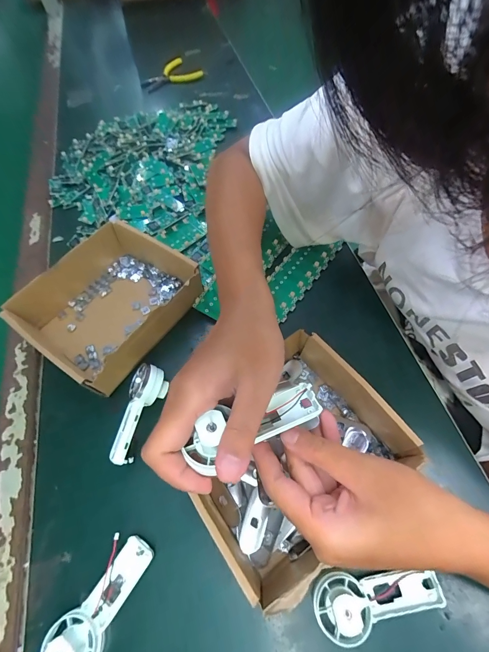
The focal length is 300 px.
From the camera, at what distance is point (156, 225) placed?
16.89 inches

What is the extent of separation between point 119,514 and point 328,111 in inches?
15.42

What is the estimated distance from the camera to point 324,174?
0.949 ft

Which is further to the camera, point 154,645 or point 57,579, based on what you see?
point 57,579

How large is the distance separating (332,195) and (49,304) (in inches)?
13.30

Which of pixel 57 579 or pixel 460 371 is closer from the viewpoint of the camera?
pixel 57 579

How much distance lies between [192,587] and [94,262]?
13.98 inches

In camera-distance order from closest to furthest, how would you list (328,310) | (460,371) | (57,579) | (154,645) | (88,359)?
(154,645), (57,579), (460,371), (88,359), (328,310)

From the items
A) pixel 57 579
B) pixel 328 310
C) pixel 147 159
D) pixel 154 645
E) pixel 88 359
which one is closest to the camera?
pixel 154 645

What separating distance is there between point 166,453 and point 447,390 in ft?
1.174

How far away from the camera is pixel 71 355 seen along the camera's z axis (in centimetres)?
34.0

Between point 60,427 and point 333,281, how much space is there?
14.09 inches

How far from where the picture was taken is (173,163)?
1.560ft

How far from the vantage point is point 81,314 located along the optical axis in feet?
1.210

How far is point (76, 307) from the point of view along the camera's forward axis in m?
0.373

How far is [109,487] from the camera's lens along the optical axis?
0.278 metres

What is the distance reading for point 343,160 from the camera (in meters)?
0.272

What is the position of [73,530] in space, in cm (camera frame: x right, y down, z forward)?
(-14.9, 17.8, 26.5)

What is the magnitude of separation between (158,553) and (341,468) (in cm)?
17.9

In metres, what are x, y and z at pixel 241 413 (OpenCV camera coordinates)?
(-0.002, 0.049, 0.171)

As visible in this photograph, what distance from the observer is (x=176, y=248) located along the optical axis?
410 mm

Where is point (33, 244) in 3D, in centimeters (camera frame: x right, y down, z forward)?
(-30.0, -11.5, 43.3)

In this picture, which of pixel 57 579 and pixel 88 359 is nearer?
pixel 57 579
